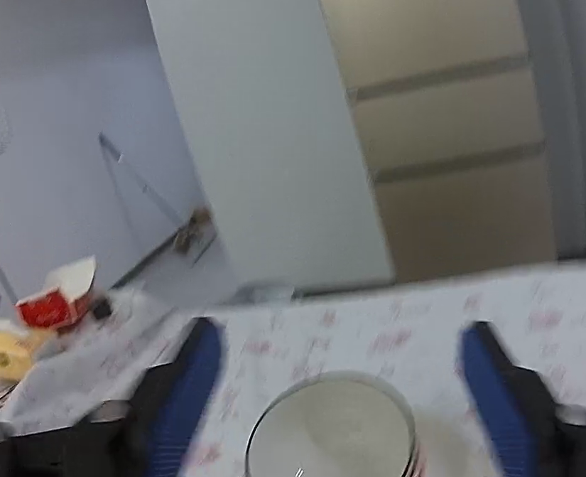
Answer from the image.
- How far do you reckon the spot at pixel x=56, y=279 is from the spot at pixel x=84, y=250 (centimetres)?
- 213.9 cm
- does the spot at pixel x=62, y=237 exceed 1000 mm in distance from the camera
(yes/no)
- Yes
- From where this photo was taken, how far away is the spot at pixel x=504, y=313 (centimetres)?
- 49.8 cm
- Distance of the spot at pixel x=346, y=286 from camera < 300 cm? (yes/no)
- Yes
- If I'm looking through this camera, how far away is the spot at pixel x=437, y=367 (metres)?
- 0.459 m
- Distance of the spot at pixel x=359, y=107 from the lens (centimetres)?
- 116.1 cm
